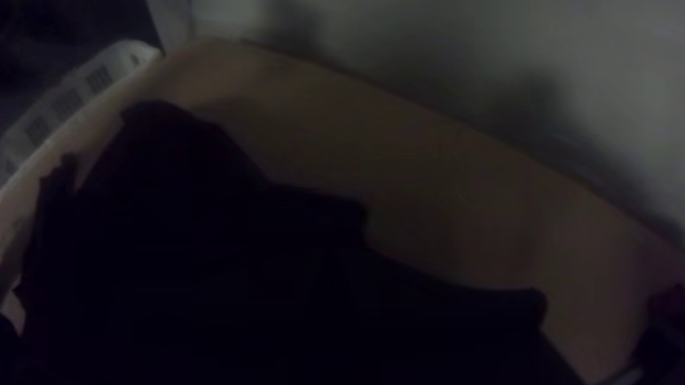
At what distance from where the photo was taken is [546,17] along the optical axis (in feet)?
0.92

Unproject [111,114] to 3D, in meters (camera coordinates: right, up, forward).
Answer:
(-0.426, 0.134, 0.430)

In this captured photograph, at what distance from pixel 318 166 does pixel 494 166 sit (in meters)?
0.20

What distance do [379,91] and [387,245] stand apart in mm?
231

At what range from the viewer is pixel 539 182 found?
29.6cm

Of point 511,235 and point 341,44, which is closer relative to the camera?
point 511,235

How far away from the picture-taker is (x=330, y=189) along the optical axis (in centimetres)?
30.8

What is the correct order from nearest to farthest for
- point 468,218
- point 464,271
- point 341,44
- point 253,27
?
1. point 464,271
2. point 468,218
3. point 341,44
4. point 253,27

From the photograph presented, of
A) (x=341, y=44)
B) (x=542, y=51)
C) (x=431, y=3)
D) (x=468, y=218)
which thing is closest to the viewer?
(x=468, y=218)

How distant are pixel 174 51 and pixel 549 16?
716mm

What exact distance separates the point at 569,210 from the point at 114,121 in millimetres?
684

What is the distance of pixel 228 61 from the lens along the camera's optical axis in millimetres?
492

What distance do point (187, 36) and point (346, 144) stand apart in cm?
106.3

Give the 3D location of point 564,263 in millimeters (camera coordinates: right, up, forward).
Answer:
(219, -75, 236)

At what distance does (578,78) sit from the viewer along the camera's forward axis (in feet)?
1.00

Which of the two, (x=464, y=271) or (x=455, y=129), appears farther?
(x=455, y=129)

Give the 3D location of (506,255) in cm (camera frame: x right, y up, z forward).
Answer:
(15.2, -6.1, 25.1)

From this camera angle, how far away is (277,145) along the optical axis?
1.152 feet

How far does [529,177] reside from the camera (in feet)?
0.99

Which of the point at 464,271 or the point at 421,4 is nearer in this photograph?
the point at 464,271

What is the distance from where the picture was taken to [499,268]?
24.4 centimetres

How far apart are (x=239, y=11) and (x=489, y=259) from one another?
0.81m

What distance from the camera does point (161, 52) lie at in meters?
0.56
